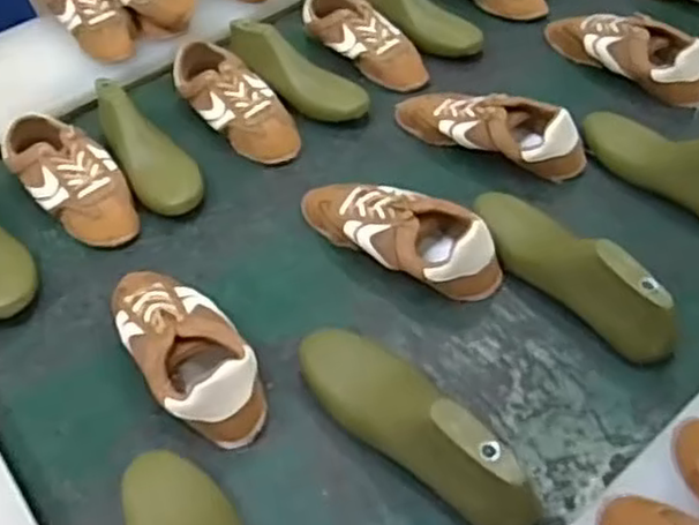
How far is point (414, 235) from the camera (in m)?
0.844
